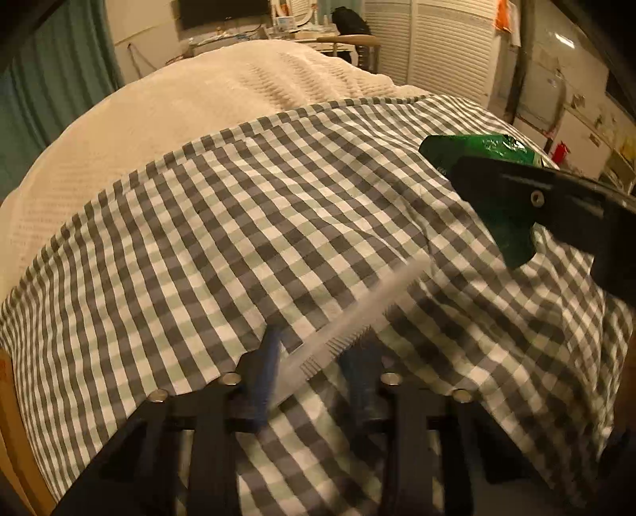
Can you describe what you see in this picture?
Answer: My black gripper is holding a translucent white comb-like object over a grey and white checked cloth, with a shiny green packet near another black gripper on the right and a room with furniture in the background.
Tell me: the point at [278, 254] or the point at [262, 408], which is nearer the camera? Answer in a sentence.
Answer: Of the point at [262, 408] and the point at [278, 254], the one nearer the lens is the point at [262, 408].
